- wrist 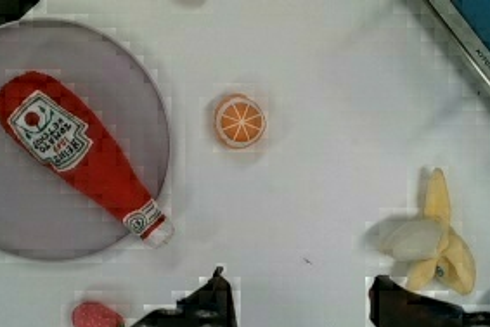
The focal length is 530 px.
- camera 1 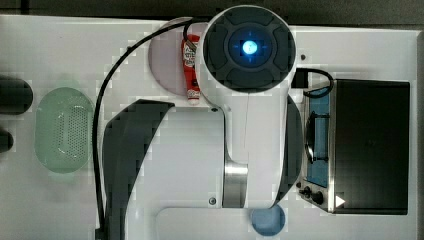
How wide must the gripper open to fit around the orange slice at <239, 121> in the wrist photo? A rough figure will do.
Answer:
roughly 5 cm
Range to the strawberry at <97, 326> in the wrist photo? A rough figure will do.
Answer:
roughly 54 cm
